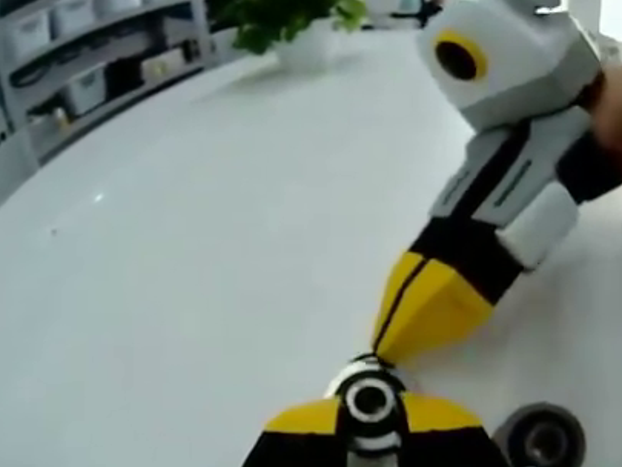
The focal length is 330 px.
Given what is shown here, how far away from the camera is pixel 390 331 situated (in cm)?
13.0

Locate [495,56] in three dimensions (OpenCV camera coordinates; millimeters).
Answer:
(72, -75, 104)

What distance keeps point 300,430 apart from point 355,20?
79.9cm

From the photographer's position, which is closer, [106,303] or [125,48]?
[106,303]

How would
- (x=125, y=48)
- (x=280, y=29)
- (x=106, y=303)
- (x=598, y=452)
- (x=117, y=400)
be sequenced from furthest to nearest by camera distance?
(x=125, y=48) → (x=280, y=29) → (x=106, y=303) → (x=117, y=400) → (x=598, y=452)

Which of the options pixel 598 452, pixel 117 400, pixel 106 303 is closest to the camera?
pixel 598 452

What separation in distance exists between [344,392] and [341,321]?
0.057 m

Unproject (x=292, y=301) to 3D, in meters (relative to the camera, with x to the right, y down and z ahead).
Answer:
(-0.011, 0.040, 0.190)

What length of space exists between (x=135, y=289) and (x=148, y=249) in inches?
1.83

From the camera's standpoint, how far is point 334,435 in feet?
0.266

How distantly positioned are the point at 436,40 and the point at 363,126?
0.261 metres

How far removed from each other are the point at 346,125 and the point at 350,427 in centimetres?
35.3

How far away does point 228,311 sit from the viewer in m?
0.192

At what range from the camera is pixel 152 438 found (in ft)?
0.435

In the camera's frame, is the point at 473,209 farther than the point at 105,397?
No

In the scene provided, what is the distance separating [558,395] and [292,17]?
757 millimetres

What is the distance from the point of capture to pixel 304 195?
0.277 m

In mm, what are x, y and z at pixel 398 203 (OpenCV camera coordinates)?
(68, -24, 247)

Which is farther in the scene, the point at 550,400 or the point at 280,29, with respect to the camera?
the point at 280,29

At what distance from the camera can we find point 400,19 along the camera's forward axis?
5.753ft

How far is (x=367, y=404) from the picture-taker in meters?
0.114

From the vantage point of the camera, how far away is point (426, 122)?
1.214 feet

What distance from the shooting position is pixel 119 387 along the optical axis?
0.159 meters
